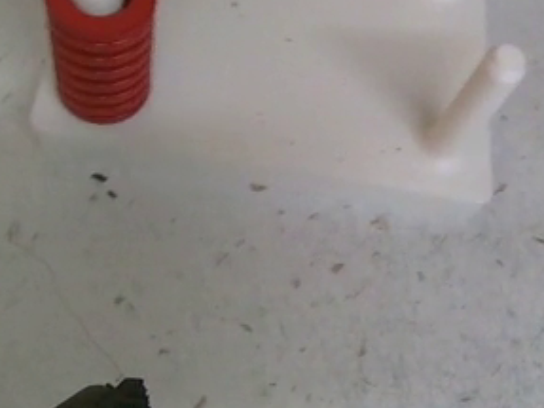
* **point (495, 270) z-depth:** 26.6cm.
* **viewer distance to point (469, 399):** 24.6cm.
* **point (72, 101) depth:** 24.3cm.
* **depth of point (491, 279):** 26.5cm.
* **point (182, 141) distance to camera:** 26.9cm.
* **camera depth of point (237, 112):** 27.4cm.
* **camera-to-point (12, 211) distance:** 25.2cm.
* **point (12, 211) / point (469, 399) distance:** 16.1cm.
